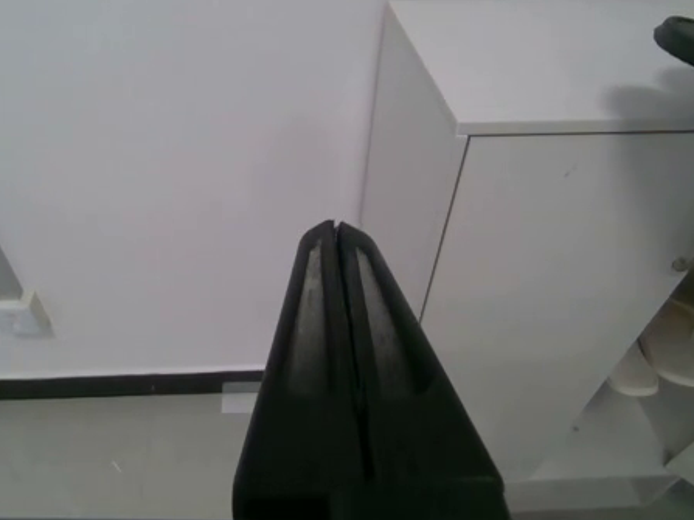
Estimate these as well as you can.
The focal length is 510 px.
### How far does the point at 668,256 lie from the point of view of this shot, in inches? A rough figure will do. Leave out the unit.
18

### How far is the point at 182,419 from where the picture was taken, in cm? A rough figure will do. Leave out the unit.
96

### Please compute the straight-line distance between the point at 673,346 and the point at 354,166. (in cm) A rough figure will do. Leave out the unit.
50

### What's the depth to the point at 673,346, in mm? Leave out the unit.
741

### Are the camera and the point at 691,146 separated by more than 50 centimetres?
No.

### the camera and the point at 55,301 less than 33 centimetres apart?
No.

